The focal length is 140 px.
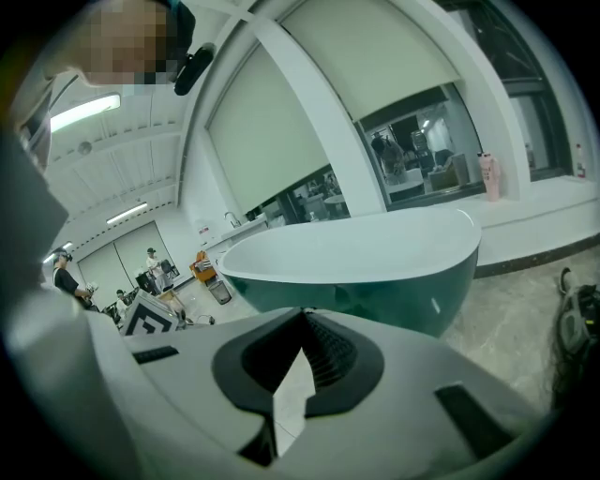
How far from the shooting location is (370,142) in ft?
2.65

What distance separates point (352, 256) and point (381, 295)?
596mm

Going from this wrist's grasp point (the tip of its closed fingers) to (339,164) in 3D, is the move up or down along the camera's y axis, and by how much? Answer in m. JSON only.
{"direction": "up", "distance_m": 0.496}

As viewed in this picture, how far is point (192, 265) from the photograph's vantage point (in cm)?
333.1

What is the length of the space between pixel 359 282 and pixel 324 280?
0.09 metres

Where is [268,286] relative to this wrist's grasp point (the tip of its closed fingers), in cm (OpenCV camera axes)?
(-10.8, 11.6, 35.9)

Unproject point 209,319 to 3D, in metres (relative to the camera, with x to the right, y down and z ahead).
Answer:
(-1.057, 0.936, 1.311)

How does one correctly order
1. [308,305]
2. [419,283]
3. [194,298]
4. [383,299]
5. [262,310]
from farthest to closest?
[194,298] → [262,310] → [308,305] → [383,299] → [419,283]

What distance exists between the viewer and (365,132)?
78.2cm

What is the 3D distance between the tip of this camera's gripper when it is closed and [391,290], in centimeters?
27.5

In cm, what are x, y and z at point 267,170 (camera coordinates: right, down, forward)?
(-34.4, -68.3, 132.1)

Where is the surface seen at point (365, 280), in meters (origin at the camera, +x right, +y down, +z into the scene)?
(0.143, 0.097, 0.294)

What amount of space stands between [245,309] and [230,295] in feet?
1.72

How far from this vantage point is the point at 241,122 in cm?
122.8

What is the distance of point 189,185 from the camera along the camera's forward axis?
8.343 feet

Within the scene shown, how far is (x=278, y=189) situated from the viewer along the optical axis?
1.35m

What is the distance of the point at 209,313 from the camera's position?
4.975 feet

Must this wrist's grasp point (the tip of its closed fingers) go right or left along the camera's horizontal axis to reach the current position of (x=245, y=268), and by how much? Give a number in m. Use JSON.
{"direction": "left", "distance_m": 0.366}

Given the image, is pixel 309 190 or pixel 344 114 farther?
pixel 309 190

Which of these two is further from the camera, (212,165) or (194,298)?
(194,298)

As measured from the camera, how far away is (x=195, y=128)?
1.54 meters

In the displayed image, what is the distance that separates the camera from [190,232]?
438.4cm

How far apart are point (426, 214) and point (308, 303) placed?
662 mm

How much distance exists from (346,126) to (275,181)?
85.2cm

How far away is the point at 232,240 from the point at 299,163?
0.85 metres

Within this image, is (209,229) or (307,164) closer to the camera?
(307,164)

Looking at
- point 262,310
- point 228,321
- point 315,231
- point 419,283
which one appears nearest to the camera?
point 419,283
